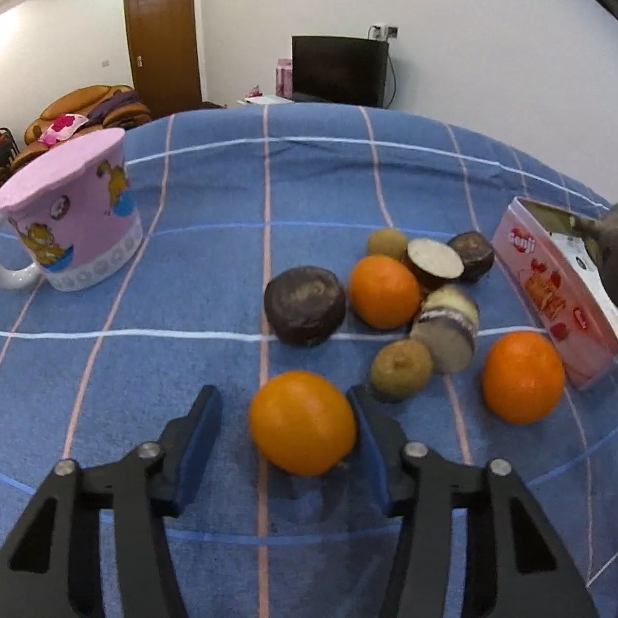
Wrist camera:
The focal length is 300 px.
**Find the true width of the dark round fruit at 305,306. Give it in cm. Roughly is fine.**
About 4 cm

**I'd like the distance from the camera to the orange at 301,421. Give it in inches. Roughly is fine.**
About 4 in

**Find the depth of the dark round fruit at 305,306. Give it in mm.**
About 128 mm

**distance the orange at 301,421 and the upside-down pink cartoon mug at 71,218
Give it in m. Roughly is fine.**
About 0.16 m

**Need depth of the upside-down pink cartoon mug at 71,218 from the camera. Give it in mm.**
About 132 mm

